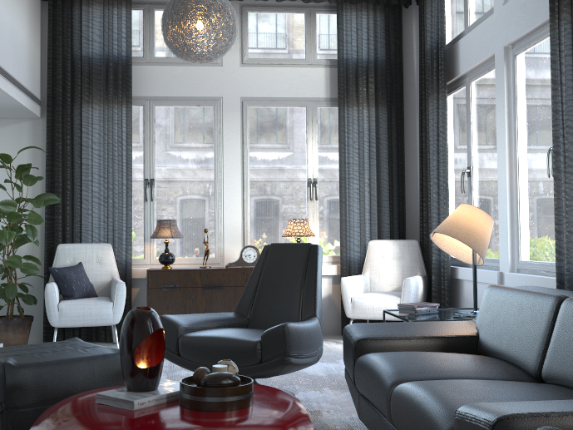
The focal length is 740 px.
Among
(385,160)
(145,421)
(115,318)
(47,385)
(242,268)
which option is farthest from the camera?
(385,160)

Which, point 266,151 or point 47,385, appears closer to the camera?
point 47,385

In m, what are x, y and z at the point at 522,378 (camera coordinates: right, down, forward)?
(0.87, 0.60, 2.73)

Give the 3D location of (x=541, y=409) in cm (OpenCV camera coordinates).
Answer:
(61, 46, 176)

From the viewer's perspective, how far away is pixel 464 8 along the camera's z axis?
565 centimetres

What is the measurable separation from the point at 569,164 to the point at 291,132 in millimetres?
3131

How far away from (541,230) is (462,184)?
1.40 metres

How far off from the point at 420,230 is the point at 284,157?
4.39ft

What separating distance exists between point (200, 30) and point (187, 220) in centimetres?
184

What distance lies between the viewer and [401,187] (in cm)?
647

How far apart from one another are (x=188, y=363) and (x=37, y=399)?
0.95 m

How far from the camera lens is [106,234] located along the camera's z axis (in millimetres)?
6140

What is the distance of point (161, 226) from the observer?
19.4ft

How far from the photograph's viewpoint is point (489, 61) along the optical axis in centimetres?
520

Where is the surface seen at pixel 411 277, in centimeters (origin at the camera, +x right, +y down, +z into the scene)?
(97, 48, 573)

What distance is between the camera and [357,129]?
21.1ft

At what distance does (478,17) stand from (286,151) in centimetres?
198

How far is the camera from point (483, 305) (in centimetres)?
335

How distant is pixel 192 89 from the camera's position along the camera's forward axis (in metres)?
6.40

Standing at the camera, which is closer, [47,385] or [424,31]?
[47,385]

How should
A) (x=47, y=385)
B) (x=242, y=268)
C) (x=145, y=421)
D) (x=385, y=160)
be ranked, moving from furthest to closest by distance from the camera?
(x=385, y=160)
(x=242, y=268)
(x=47, y=385)
(x=145, y=421)

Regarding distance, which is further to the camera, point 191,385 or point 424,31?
point 424,31

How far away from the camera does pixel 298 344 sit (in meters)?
3.51
